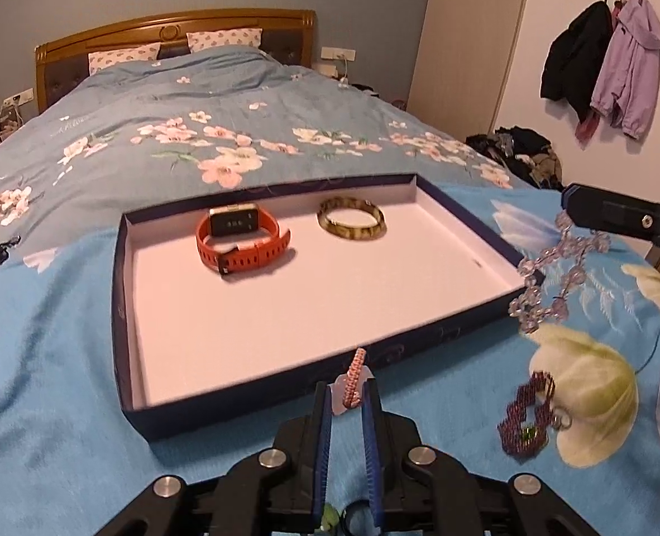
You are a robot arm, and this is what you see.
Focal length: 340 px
I'm checking: the point at (345, 74) further than 1000mm from the camera?
1) No
2) Yes
2)

Is the point at (489, 223) in front of the point at (301, 405), as seen from the camera?
1) Yes
2) No
2)

Is the point at (103, 507) or is the point at (475, 111) the farther one from the camera?
1) the point at (475, 111)
2) the point at (103, 507)
1)

Compare the depth of the point at (229, 374) and the point at (531, 178); which is closer to the camera?
1) the point at (229, 374)
2) the point at (531, 178)
1)

